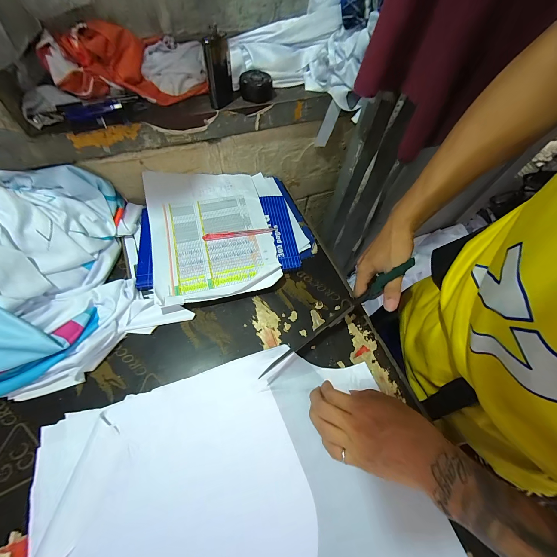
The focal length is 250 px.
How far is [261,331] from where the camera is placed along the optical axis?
421mm

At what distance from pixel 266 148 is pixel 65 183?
36.6cm

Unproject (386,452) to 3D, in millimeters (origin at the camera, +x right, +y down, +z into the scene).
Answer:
(119, 192, 277)

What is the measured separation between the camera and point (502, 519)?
215mm

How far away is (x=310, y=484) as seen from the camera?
327 mm

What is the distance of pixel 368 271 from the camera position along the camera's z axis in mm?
406

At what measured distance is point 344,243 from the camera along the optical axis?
0.838 meters

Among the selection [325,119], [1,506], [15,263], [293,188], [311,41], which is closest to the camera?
[1,506]

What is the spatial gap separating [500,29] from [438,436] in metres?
0.514

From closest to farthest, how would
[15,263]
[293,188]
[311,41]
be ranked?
[15,263] < [311,41] < [293,188]

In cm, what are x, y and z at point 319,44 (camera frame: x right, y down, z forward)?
(7.5, -42.4, 45.5)

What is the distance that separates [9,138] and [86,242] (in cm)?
16.1

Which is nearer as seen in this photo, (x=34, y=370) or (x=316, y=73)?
(x=34, y=370)

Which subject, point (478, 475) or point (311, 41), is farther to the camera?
point (311, 41)

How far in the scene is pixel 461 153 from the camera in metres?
0.309

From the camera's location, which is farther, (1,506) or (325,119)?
(325,119)

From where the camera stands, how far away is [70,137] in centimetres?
37.5

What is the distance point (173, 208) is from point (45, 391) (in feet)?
1.149

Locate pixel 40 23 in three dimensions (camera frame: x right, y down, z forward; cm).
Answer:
(-30.7, -32.9, 32.5)

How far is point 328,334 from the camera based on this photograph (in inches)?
16.56

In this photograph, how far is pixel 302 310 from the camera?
17.45 inches

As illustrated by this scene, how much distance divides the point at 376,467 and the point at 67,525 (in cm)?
36.2

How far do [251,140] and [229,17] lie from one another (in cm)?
17.6
